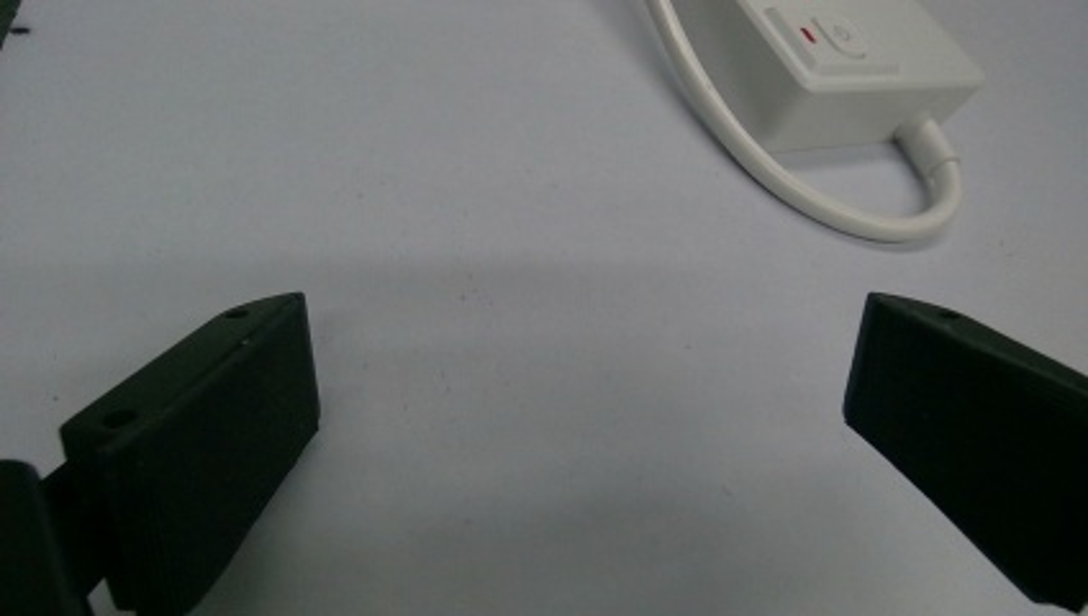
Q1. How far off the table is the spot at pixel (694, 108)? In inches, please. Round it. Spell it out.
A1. Zero inches.

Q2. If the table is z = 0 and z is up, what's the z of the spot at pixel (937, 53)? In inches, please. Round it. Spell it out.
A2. One inch.

